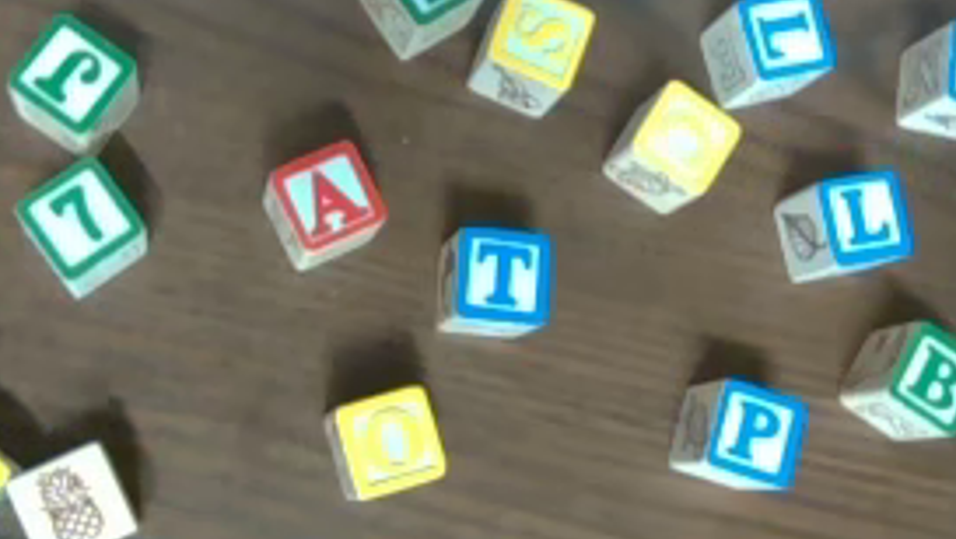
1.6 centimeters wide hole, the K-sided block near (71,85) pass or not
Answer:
no
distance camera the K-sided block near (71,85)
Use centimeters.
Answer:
About 35.3 centimeters.
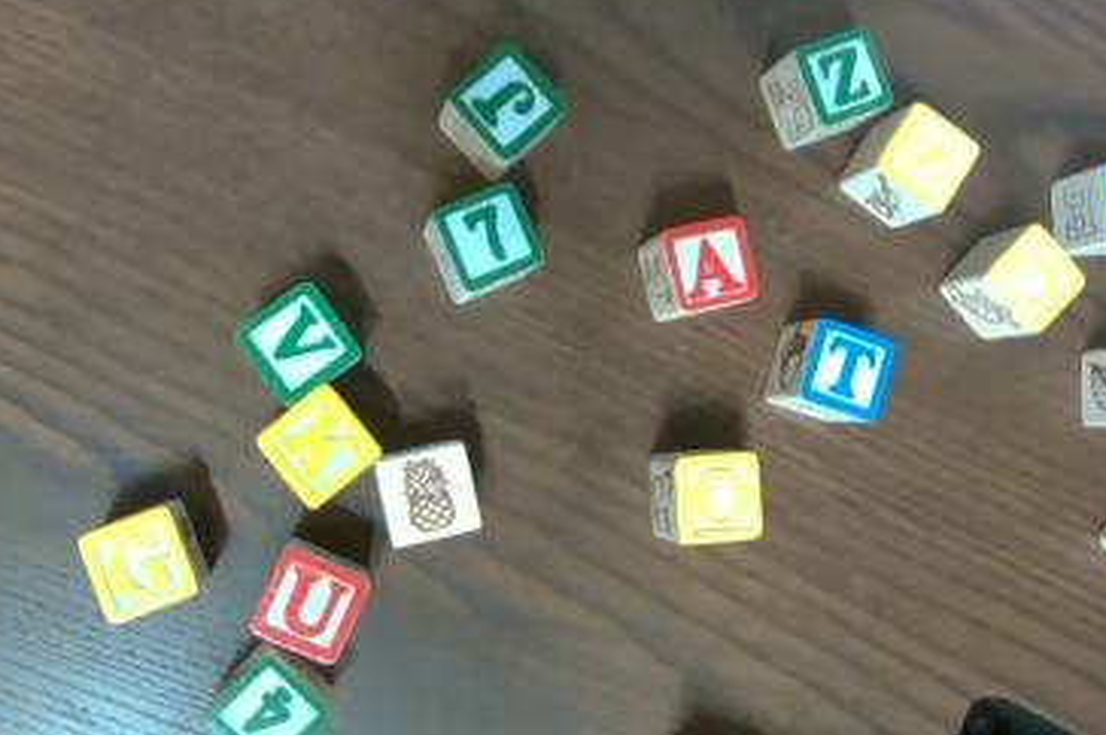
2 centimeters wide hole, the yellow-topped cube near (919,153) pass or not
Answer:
no
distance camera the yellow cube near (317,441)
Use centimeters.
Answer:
About 32.0 centimeters.
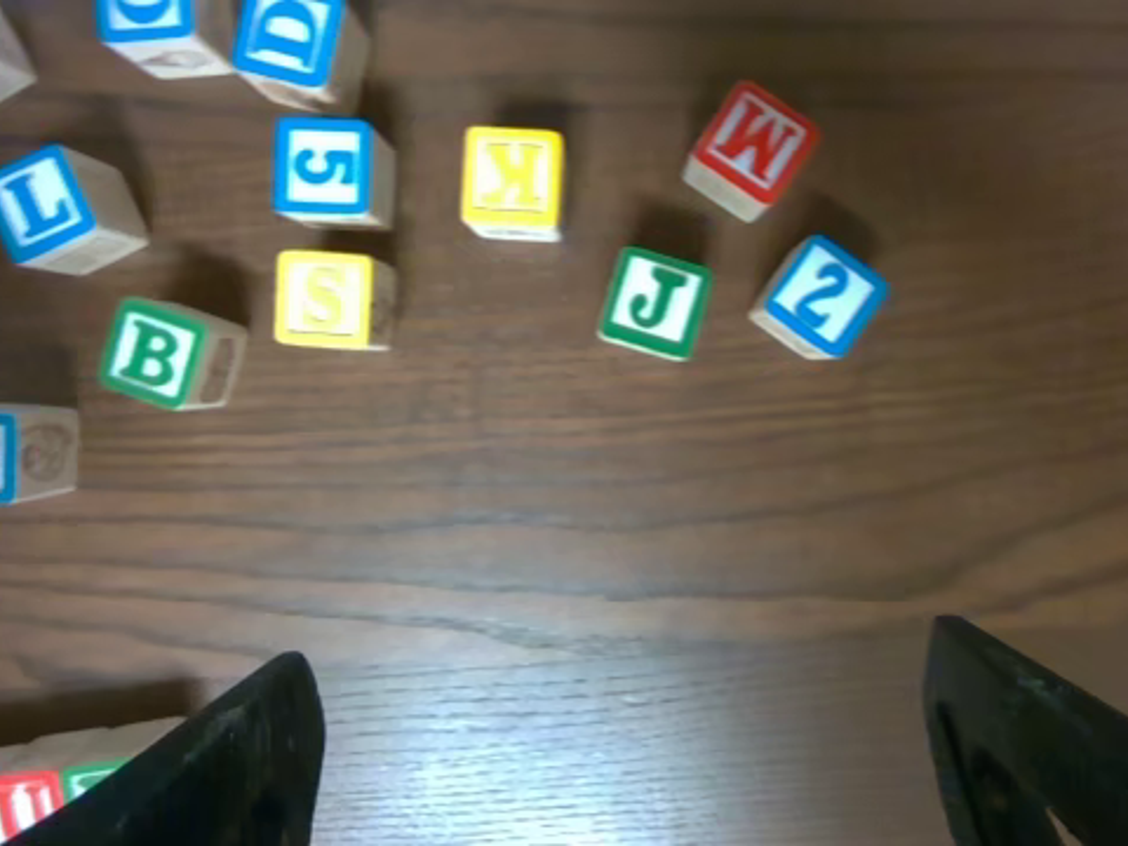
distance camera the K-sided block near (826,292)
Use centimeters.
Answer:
About 24.2 centimeters.
